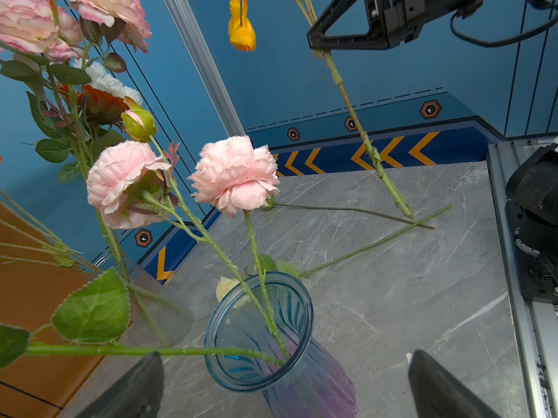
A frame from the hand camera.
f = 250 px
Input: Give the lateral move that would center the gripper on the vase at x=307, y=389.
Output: Right 2.2 centimetres
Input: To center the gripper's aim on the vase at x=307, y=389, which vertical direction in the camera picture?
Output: Down
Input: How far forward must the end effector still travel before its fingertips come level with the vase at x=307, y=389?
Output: 8.9 centimetres
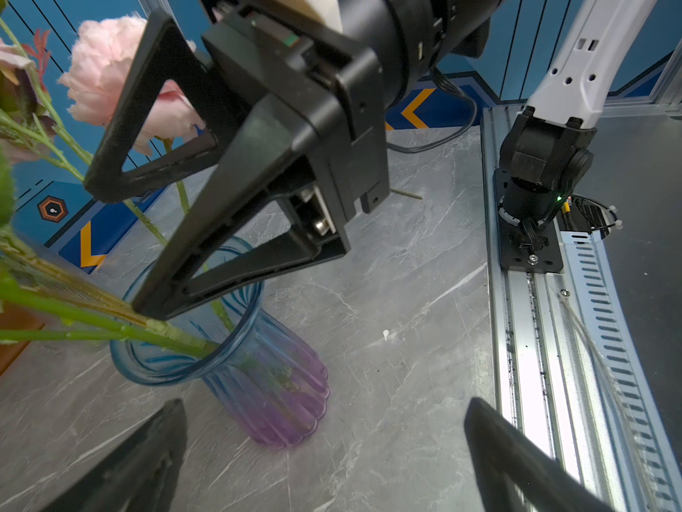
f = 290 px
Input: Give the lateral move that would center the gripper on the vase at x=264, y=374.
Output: Left 4.7 centimetres
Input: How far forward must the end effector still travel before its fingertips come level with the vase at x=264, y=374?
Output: 10.2 centimetres
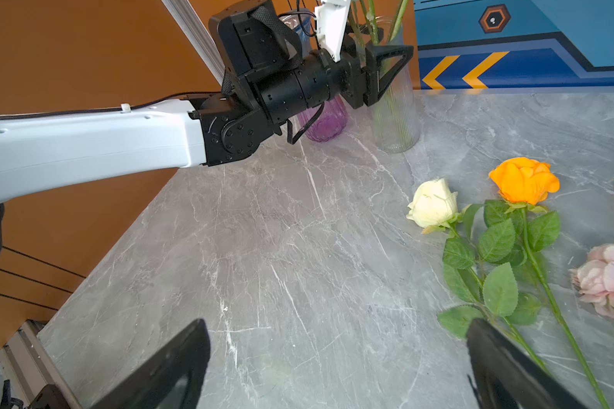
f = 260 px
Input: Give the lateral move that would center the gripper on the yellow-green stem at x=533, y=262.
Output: Right 23.1 centimetres
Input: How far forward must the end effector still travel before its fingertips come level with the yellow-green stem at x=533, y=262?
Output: 16.7 centimetres
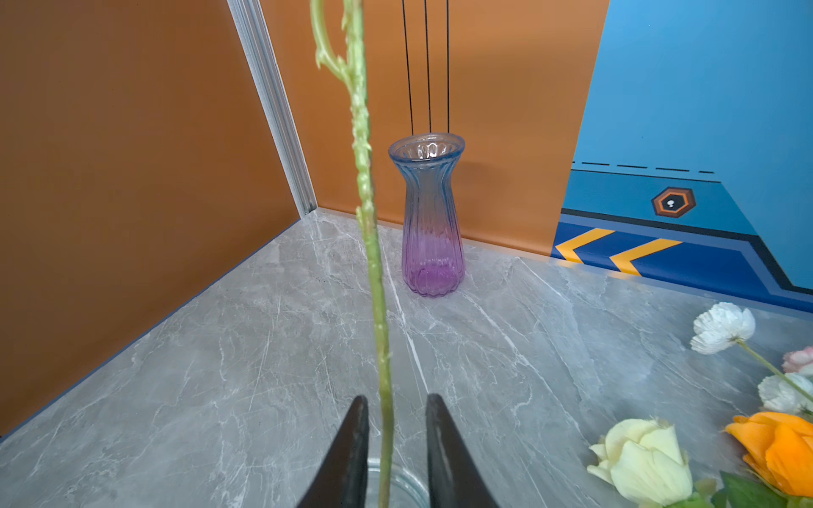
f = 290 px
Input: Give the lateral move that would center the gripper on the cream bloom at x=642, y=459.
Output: Right 20.8 centimetres
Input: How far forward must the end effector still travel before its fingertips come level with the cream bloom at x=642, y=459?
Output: 7.4 centimetres
